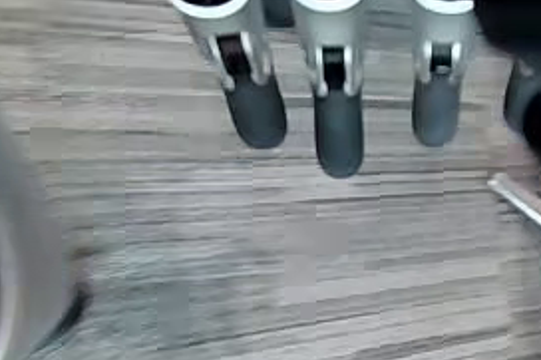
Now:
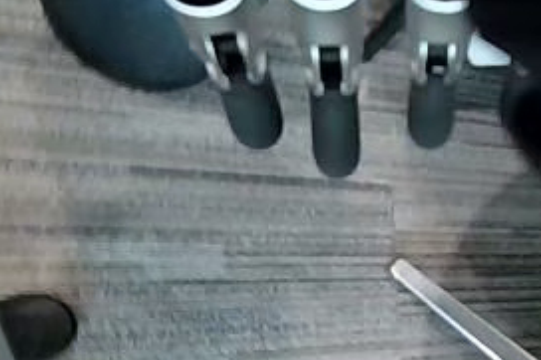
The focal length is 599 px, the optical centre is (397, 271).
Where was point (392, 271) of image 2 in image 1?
[491, 183]
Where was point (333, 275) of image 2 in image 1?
[441, 189]
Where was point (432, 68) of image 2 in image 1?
on the gripper
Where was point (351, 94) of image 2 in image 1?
on the gripper
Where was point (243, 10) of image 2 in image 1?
on the gripper
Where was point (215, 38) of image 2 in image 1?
on the gripper
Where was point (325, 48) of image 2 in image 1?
on the gripper
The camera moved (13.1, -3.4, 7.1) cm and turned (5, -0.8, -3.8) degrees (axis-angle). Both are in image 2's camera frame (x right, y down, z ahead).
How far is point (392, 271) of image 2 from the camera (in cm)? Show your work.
Same point in image 1: (491, 183)
Lens distortion: small
Without the rotation = (491, 183) rotated by (-5, 0.8, 3.8) degrees = (503, 242)
Shift in x = 503 - 392 = 111 px
Pixels from centre = 503 - 397 = 106 px
Depth = (focal length * move right - pixels from centre * move ahead) / shift = (599 * 13.1 - 106 * 7.1) / 111 = (7846.9 - 752.6) / 111 = 7094.3 / 111 = 63.9 cm
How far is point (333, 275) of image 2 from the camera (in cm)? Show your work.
Same point in image 1: (441, 189)
Lens distortion: small
Without the rotation = (441, 189) rotated by (-5, 0.8, 3.8) degrees = (453, 245)
Shift in x = 453 - 333 = 120 px
Pixels from centre = 453 - 397 = 56 px
Depth = (focal length * move right - pixels from centre * move ahead) / shift = (599 * 13.1 - 56 * 7.1) / 120 = (7846.9 - 397.6) / 120 = 7449.3 / 120 = 62.1 cm
